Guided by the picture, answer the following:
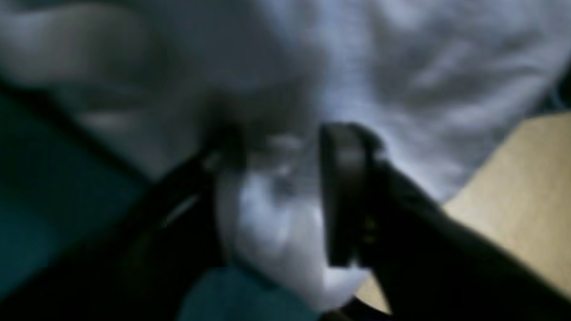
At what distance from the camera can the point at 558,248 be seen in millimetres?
1201

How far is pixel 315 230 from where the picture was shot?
0.427 ft

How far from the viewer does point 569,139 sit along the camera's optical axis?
122.2cm

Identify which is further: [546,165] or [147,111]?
[546,165]

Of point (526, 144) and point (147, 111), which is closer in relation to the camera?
point (147, 111)

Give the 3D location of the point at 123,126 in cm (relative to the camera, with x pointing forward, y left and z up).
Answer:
(11.9, 5.6, 1.2)

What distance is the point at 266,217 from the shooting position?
128 millimetres

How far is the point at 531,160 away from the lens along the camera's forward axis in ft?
3.833

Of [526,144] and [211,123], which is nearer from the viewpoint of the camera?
[211,123]

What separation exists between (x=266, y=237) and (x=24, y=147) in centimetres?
9.4

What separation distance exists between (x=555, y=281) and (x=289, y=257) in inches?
59.70

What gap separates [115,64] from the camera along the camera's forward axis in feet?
0.373

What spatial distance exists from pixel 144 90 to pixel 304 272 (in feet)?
0.293

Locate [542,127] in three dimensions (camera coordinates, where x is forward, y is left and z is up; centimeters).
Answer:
(118.5, -91.8, 11.6)

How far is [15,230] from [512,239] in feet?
4.510

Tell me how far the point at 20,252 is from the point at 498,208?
1301 mm

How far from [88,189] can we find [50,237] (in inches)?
0.86

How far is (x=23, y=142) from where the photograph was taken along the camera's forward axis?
124 millimetres

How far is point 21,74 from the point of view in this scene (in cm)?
10.8

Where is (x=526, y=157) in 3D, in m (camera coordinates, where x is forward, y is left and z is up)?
(1.163, -0.848, 0.011)

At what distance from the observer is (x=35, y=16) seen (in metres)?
0.107
